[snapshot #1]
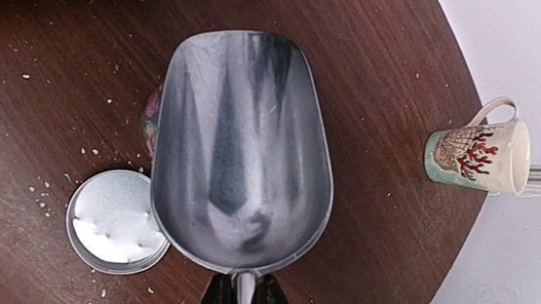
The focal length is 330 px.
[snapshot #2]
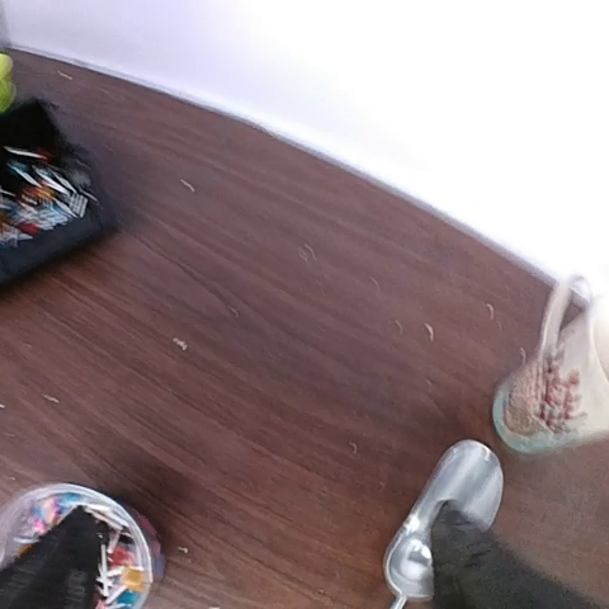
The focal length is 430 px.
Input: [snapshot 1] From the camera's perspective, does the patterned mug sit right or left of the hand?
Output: right
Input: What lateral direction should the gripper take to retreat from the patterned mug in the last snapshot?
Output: left
